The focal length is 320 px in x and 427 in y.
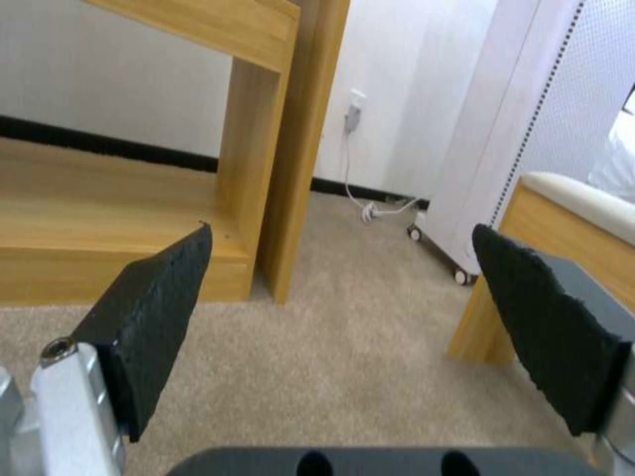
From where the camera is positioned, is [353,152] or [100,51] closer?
[100,51]

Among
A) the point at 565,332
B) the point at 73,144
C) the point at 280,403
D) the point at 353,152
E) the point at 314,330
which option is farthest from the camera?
the point at 353,152

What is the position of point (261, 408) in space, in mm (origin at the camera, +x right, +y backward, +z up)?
(-96, -542, -219)

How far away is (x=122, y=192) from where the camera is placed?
72.4cm

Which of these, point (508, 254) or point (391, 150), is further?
point (391, 150)

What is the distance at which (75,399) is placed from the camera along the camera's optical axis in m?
0.056

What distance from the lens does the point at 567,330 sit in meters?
0.081

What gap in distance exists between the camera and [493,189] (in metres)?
1.051

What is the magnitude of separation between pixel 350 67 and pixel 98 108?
0.903 m

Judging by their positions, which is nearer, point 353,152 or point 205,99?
point 205,99

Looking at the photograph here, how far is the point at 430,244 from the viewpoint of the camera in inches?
54.71

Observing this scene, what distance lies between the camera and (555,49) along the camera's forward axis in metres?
0.871

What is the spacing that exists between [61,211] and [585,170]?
1.528 metres

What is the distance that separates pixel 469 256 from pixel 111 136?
4.139 feet

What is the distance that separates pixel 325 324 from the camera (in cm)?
75.8

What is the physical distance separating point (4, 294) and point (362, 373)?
0.651 meters

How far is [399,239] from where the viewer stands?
1.328 meters

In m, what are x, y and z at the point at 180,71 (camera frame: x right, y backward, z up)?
(-0.460, -1.057, 0.417)

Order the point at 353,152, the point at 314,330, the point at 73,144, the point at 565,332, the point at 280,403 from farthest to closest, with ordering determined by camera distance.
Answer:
1. the point at 353,152
2. the point at 73,144
3. the point at 314,330
4. the point at 280,403
5. the point at 565,332

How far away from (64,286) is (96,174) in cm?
27.2

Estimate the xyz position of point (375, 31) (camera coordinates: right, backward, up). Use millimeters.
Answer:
(232, -1280, 627)

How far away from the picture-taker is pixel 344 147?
1424 mm

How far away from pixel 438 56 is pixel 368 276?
934mm
